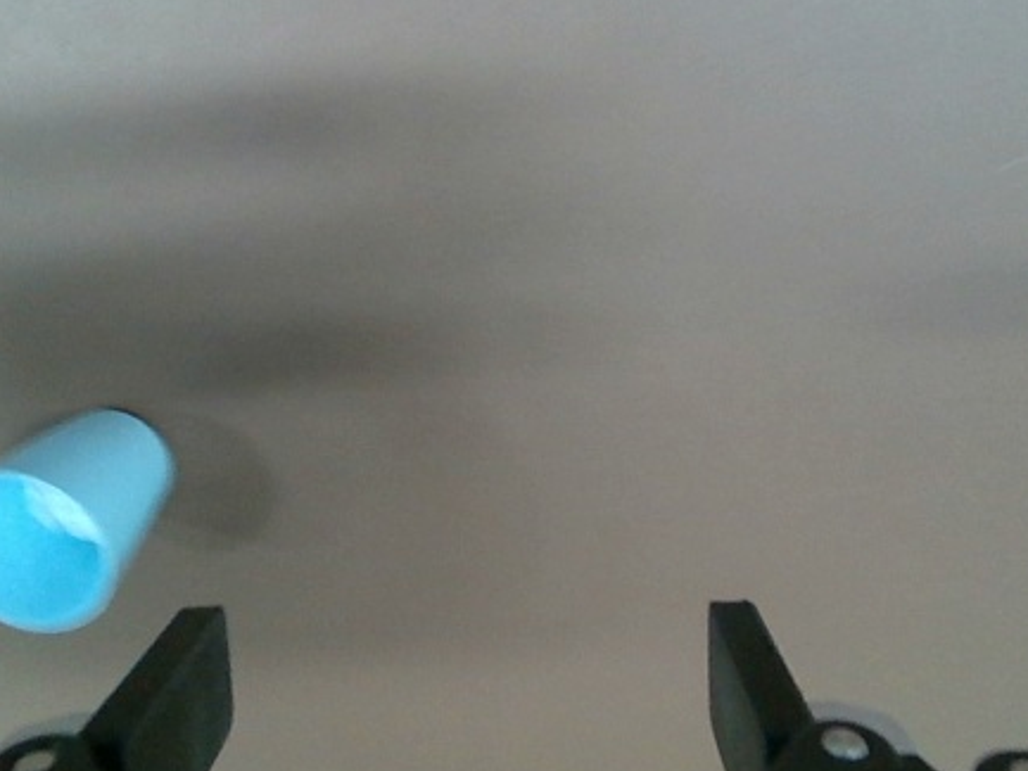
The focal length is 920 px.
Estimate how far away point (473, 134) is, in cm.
39.2
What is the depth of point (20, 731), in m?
0.511
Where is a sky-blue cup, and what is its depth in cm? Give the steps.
Position in the image: (39, 532)
Edge pixels: (20, 447), (108, 602)
Size in pixels = sqrt((108 - 20)^2 + (602 - 447)^2) = 178 px
True size: about 7.5 cm
Depth = focal length * true size / size in pixels = 920 * 7.5 / 178 = 38.8 cm
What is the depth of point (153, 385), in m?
0.441
